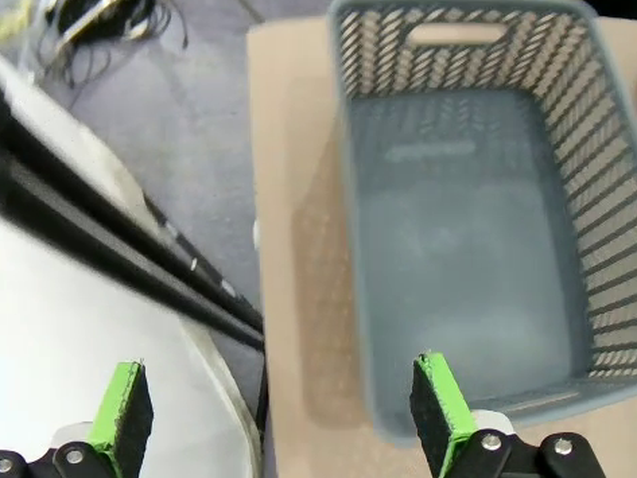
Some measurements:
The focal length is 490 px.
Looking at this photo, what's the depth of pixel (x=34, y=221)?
That's 9 in.
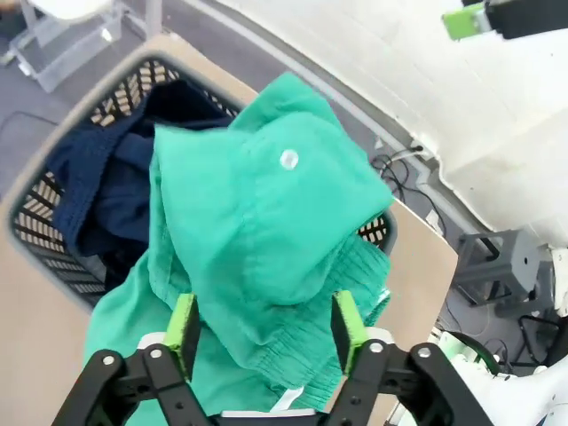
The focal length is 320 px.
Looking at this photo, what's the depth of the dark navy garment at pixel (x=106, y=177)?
That's 8 in.
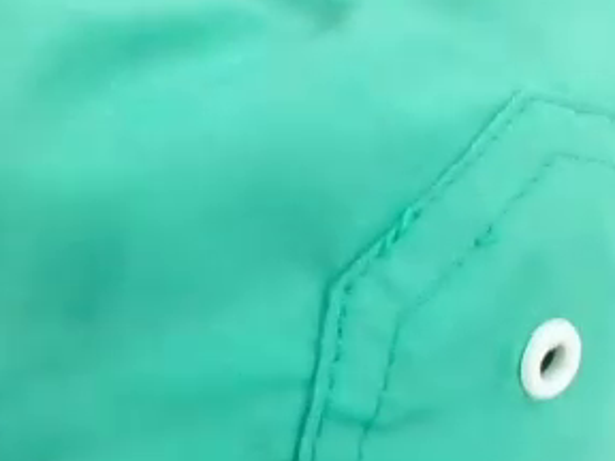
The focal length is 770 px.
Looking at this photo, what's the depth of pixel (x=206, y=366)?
That's 4 in.
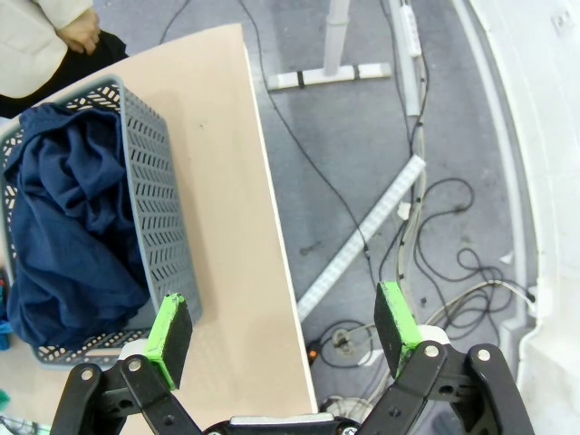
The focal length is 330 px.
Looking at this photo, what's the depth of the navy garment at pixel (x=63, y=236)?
That's 10 in.
